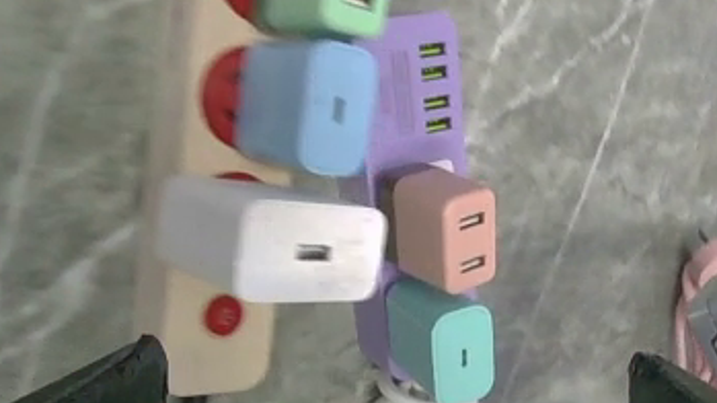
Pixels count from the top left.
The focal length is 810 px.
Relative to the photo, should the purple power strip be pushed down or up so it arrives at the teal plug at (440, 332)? down
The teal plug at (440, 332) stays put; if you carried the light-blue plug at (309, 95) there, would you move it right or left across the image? right
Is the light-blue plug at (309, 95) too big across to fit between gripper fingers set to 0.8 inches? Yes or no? yes
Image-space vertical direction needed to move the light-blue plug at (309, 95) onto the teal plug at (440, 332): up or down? down
